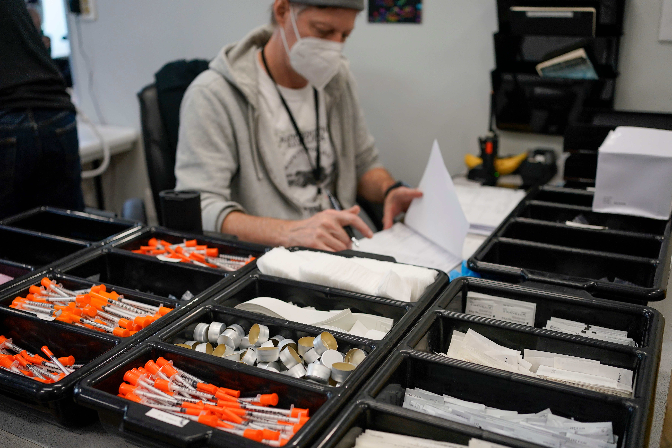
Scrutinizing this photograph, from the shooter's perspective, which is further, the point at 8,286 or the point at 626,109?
the point at 626,109

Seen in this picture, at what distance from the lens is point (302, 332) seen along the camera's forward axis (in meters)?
0.84

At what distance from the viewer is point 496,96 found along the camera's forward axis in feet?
6.85

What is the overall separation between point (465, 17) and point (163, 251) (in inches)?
63.0

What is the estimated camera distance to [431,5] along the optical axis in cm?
220

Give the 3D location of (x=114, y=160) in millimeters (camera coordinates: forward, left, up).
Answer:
(3197, 1316, 379)

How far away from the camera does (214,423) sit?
674mm

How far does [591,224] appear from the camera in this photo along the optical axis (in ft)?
4.23

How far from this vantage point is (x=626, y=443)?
0.58m

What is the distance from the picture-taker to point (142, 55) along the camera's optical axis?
116 inches

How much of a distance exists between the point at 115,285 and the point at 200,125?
678 mm

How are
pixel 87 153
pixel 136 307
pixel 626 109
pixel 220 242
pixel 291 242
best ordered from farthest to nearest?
pixel 87 153 → pixel 626 109 → pixel 291 242 → pixel 220 242 → pixel 136 307

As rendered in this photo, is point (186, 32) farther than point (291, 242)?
Yes

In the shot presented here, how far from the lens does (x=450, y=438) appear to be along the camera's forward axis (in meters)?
0.62

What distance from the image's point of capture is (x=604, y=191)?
126 centimetres

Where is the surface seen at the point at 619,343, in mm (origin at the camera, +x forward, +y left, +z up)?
(767, -404, -170)

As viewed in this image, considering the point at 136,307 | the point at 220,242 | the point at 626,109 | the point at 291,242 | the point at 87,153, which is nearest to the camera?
the point at 136,307

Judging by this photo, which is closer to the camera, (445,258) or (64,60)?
(445,258)

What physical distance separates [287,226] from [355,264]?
1.60ft

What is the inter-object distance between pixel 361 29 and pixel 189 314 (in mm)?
1851

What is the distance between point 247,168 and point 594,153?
1038 mm

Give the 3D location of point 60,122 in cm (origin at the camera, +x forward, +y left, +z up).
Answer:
(183, 93, 35)

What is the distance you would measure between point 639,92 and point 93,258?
186cm
